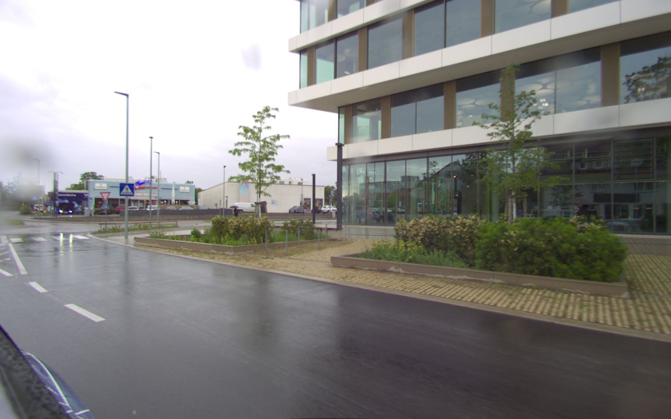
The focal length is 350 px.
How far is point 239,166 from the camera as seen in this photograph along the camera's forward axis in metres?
17.8

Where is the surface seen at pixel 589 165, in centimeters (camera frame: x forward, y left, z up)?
(1808, -1341, 216)

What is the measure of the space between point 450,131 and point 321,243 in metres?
12.8

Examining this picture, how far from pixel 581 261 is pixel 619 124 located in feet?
48.3

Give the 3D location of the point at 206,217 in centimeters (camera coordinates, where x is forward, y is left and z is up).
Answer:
(5462, 1944, -132)

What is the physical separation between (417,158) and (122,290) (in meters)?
19.8

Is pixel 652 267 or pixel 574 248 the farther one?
pixel 652 267

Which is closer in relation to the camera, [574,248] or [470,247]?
[574,248]

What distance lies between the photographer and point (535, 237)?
673 cm

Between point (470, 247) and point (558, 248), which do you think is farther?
point (470, 247)

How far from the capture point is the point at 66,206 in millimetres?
68116

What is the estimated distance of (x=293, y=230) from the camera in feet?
52.7

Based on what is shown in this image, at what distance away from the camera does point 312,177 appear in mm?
32147

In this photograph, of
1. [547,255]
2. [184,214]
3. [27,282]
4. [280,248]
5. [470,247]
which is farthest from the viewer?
[184,214]

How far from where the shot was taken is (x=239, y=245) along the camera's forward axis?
12383 millimetres

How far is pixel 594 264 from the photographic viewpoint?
625 cm

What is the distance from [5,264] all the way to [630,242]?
15.8 m

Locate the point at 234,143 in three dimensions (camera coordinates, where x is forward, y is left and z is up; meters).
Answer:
(16.82, 4.64, 3.04)

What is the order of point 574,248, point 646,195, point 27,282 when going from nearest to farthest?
1. point 574,248
2. point 27,282
3. point 646,195

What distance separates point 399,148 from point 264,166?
35.0ft

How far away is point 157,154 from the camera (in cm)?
4095

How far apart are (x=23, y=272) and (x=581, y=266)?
12.6m

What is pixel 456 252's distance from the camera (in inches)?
391
